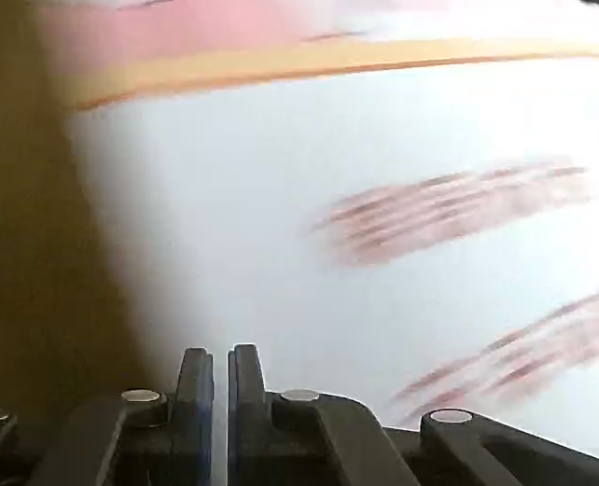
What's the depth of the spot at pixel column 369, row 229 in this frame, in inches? 9.9 inches
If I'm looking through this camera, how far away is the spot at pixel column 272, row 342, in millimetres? 217 millimetres
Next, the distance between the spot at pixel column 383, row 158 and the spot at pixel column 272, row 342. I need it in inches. 3.6 inches
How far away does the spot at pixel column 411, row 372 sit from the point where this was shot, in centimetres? 23.1 centimetres
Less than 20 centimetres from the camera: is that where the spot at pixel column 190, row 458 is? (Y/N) Y
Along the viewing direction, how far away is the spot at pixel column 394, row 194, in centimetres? 26.3 centimetres
